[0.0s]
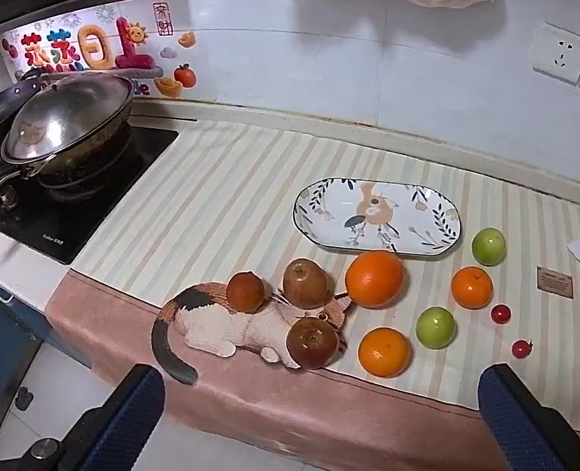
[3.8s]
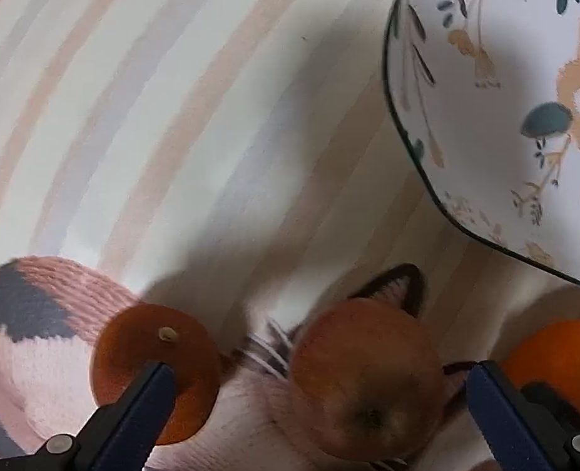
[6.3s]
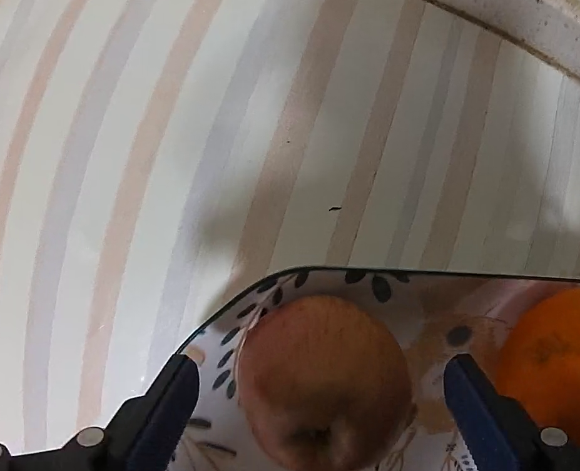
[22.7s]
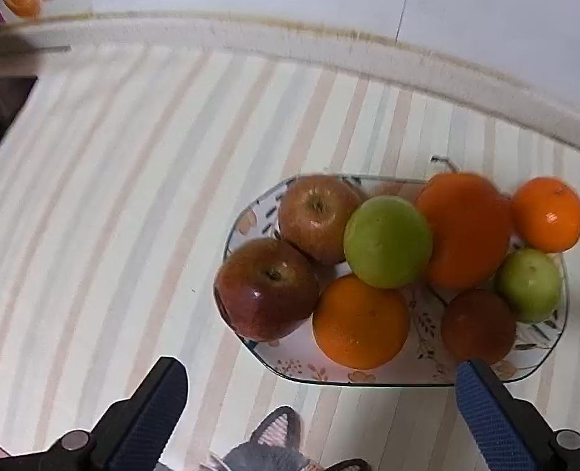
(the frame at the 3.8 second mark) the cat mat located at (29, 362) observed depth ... 6.3 inches
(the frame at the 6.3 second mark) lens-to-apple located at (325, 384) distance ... 4.0 inches
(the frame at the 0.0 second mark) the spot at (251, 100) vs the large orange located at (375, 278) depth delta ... 12.5 inches
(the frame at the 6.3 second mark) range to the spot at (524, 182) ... 6.8 inches
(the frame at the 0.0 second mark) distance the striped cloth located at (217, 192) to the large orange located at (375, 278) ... 14.2 inches
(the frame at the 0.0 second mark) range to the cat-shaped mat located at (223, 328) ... 20.8 inches
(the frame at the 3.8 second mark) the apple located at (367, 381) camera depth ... 4.5 inches
